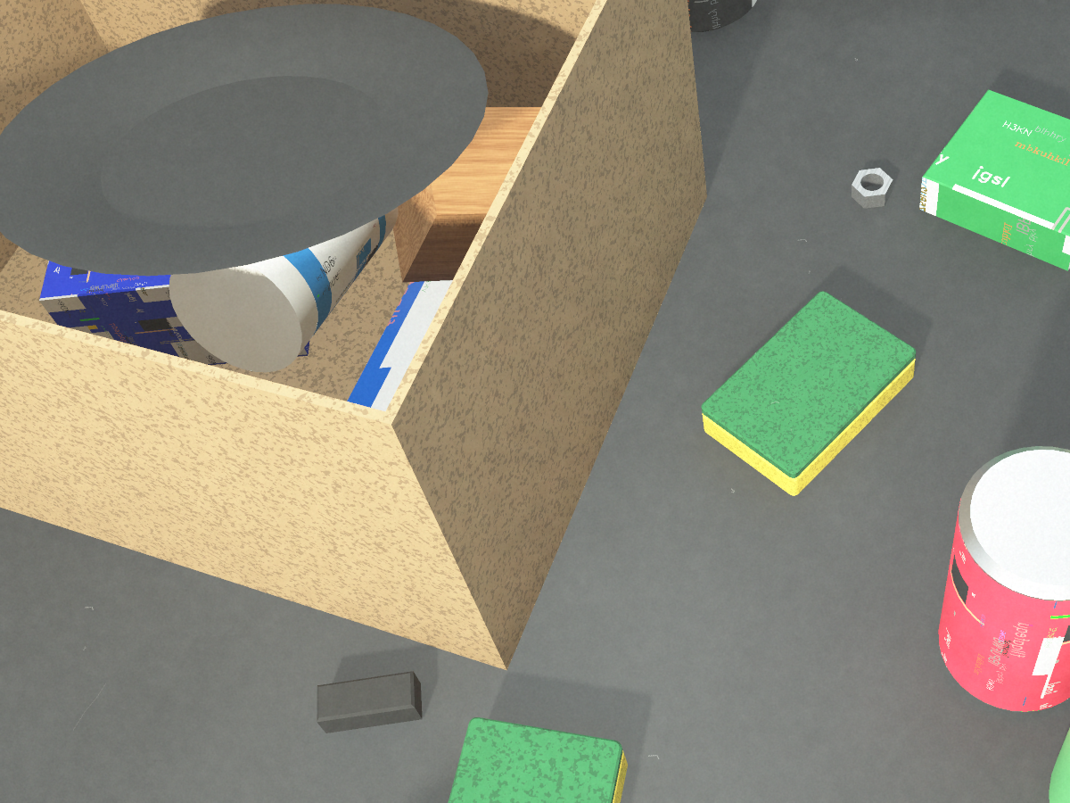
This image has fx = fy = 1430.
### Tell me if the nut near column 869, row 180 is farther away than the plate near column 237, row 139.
Yes.

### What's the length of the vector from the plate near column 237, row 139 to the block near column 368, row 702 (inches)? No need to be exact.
Roughly 11 in.

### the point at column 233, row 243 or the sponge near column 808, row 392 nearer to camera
The point at column 233, row 243.

